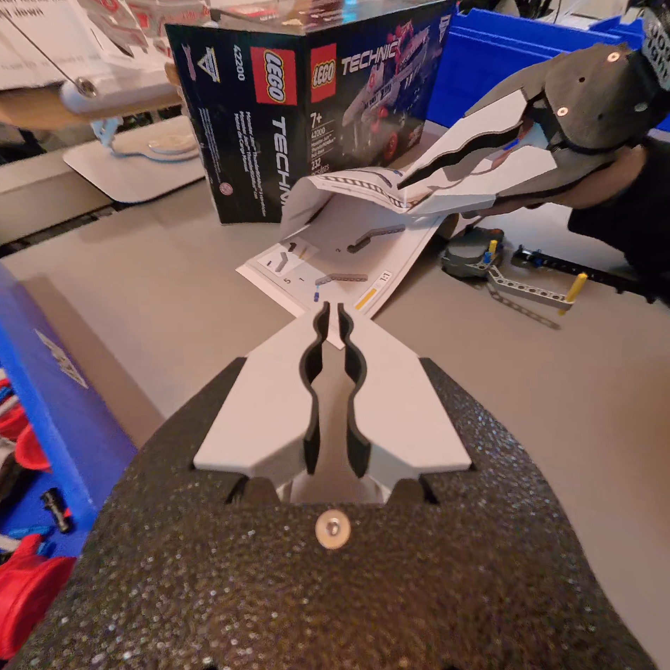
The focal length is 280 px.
Q: What's the distance from my viewpoint to the black beam at (567, 267)? Roughly is fine.
A: Around 0.27 m.
Q: is pixel (638, 444) further away than 0.4 m from cam
A: No.
Q: camera to the black set box at (289, 125) distance pls
Roughly is fine.
A: It's about 0.22 m away.
Q: Does the camera see the open instruction booklet at (326, 260) from a shorter distance than pixel (311, 498)?
A: No.
Q: How much farther from the camera is pixel (147, 285) than pixel (594, 473)? Roughly is fine.
A: Just about 0.07 m.
Q: what is distance of pixel (563, 41) to the camera
Roughly is fine.
A: 0.45 m or so.
Q: dist the black set box at (289, 125) to the black beam at (567, 267)? Roughly is fine.
A: It comes to 0.28 m.
Q: What's the distance to pixel (284, 188) from the camera position? Roughly is fine.
A: 0.26 m or so.
